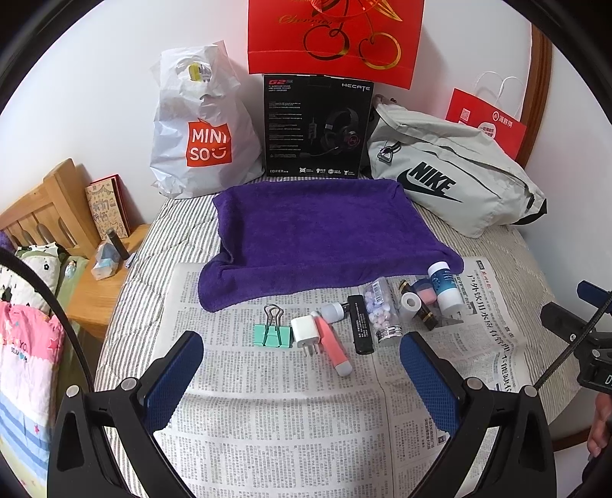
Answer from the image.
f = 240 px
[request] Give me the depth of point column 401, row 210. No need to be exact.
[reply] Approximately 41 cm.
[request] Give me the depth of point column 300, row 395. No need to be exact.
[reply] Approximately 22 cm.
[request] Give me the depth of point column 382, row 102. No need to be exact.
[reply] Approximately 40 cm.
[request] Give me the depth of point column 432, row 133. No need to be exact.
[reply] Approximately 37 cm.
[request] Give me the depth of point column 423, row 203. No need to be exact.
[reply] Approximately 44 cm.
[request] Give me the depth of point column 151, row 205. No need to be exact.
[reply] Approximately 63 cm.
